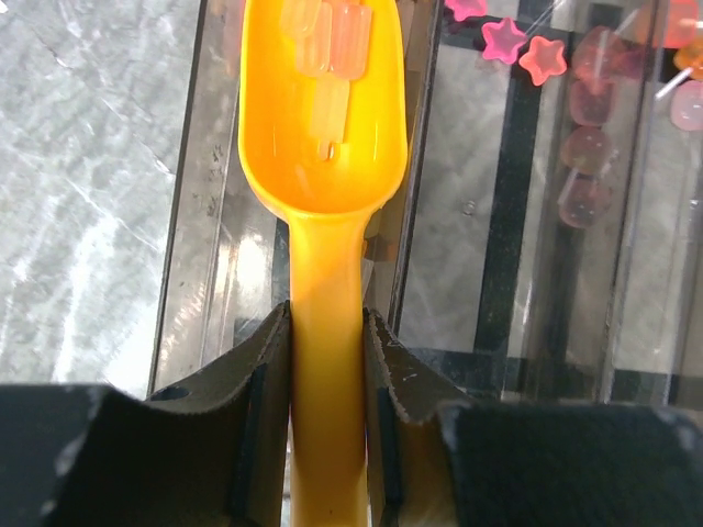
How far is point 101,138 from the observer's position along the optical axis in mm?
200

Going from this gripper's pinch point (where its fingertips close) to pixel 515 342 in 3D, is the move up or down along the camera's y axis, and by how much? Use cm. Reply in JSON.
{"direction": "down", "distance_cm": 2.0}

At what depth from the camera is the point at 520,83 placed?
20.8cm

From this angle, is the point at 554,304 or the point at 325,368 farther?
the point at 554,304

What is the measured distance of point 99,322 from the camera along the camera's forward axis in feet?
0.67

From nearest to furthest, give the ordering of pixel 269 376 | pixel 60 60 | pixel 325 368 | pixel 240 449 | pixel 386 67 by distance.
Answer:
pixel 240 449
pixel 269 376
pixel 325 368
pixel 386 67
pixel 60 60

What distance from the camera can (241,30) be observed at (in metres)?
0.20

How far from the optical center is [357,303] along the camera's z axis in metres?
0.13

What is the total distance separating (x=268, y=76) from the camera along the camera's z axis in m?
0.16

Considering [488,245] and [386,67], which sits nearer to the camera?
[386,67]

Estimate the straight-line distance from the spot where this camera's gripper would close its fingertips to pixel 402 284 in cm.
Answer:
6.8

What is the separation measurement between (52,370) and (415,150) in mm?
201

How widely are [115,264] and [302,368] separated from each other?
124mm

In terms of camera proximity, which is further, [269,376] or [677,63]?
[677,63]

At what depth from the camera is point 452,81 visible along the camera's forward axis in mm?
206

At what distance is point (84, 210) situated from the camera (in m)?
0.20

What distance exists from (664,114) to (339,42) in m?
0.17

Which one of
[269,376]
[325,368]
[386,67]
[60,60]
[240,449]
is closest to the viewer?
[240,449]

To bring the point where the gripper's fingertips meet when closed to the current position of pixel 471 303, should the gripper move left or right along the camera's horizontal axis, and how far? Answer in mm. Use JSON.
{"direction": "right", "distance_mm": 66}

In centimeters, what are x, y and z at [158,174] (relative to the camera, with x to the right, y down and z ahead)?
(-9.0, -4.4, 20.2)

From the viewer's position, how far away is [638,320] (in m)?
0.21

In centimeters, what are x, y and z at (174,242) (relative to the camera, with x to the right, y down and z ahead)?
(-8.3, -1.1, 20.3)

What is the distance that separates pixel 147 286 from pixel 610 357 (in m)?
0.23

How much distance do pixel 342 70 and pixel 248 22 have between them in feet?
0.12

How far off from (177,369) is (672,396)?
249mm

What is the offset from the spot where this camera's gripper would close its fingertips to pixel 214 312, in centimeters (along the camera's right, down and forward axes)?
(-5.9, 0.4, 5.6)

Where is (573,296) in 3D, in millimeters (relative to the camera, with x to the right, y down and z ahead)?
(112, 15, 213)
